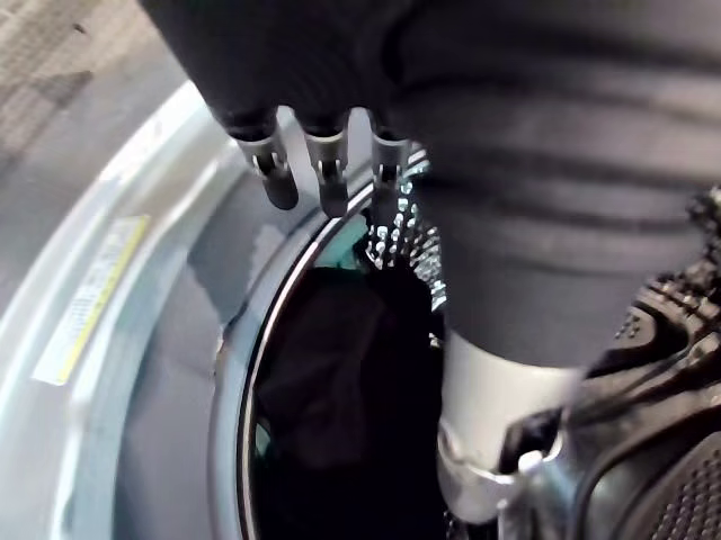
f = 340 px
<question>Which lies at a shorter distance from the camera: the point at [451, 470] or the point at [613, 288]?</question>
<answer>The point at [613, 288]</answer>
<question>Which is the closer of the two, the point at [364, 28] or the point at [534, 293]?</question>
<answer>The point at [364, 28]</answer>
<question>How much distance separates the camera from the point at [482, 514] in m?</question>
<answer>Approx. 0.131 m</answer>
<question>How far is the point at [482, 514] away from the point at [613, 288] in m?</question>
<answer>Approx. 0.108 m</answer>
